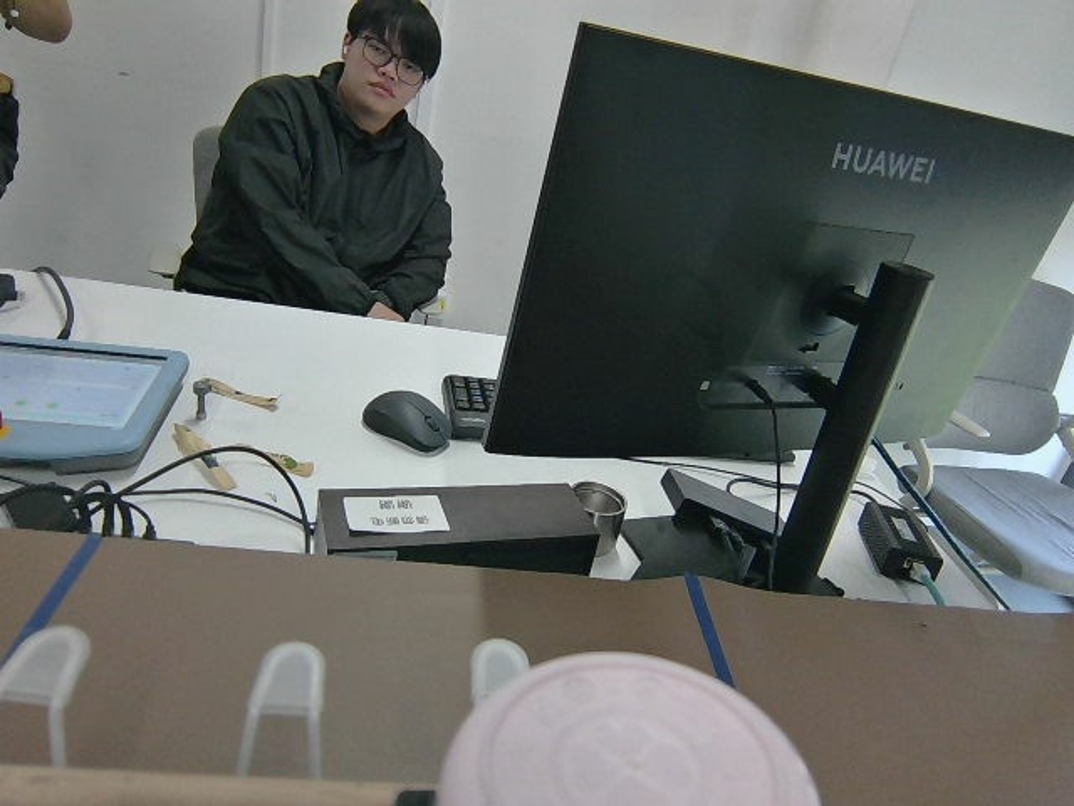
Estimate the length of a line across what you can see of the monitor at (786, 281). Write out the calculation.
Real size ~ 31.9 cm
Edges: (747, 455), (832, 81)
Size in the image = sqrt((832 - 747)**2 + (455 - 81)**2) = 384 px
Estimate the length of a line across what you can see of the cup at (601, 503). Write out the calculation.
Real size ~ 6.1 cm
Edges: (594, 482), (615, 540)
Size in the image = sqrt((615 - 594)**2 + (540 - 482)**2) = 62 px
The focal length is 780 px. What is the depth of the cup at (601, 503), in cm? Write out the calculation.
Depth = focal length * real size / size in the image = 780 * 6.1 / 62 = 76.7 cm
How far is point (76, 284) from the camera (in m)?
1.069
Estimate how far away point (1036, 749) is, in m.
0.478
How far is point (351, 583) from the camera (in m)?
0.496
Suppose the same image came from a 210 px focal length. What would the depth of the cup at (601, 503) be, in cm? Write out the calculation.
Depth = focal length * real size / size in the image = 210 * 6.1 / 62 = 20.7 cm
